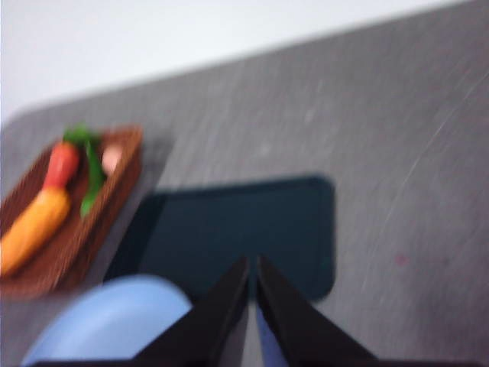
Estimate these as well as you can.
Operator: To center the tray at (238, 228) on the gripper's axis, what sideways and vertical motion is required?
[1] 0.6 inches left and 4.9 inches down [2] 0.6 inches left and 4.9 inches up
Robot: 1
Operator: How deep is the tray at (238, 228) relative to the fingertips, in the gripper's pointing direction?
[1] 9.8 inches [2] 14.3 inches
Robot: 1
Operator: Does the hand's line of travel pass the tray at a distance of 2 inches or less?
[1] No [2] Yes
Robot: 1
